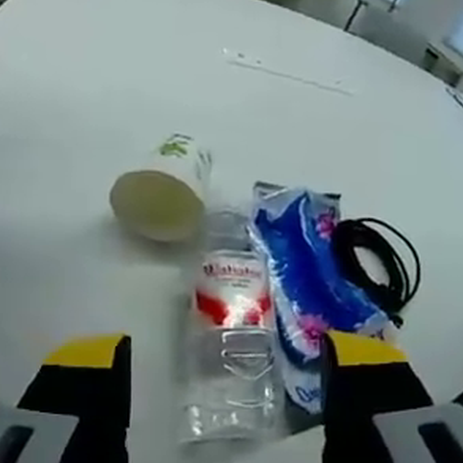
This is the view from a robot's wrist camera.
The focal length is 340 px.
Query: Is the paper cup @ (158, 201)'s width under 200 mm?
Result: yes
Query: For this image, determine the depth of the paper cup @ (158, 201). I need it in millimeters. Reply in plain English.
Result: From where the picture was taken, the paper cup @ (158, 201) is about 234 mm away.
